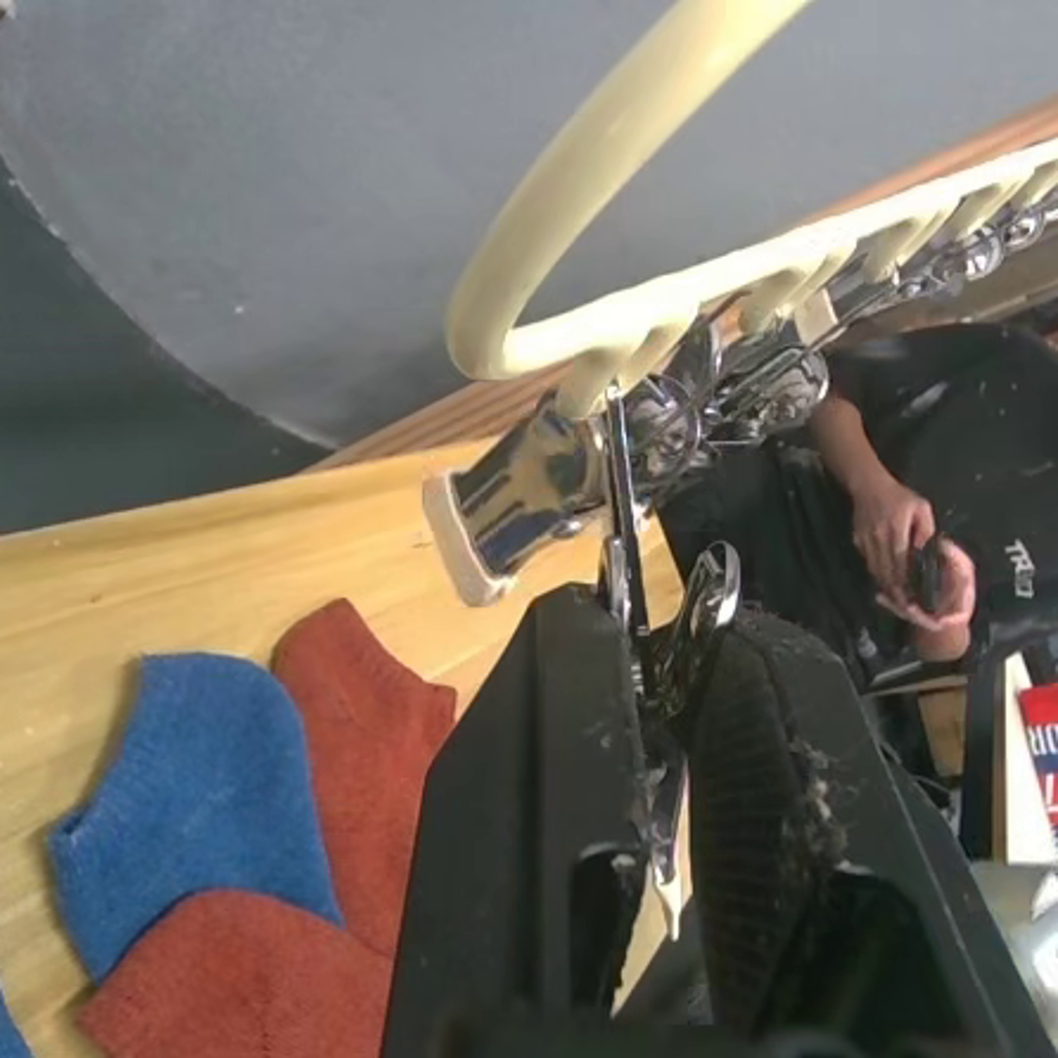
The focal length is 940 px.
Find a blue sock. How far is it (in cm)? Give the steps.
Location: (202, 805)
Edges: (52, 833), (308, 782)
Apparent span = sqrt((308 - 52)^2 + (833 - 782)^2) = 261 px
Actual span: about 7.9 cm
Distance = focal length * actual span / apparent span = 940 * 7.9 / 261 = 28.5 cm
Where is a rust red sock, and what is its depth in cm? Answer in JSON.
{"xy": [375, 722], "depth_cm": 34.9}
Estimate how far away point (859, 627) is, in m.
1.044
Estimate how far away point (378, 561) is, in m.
0.379
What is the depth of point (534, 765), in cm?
6.7
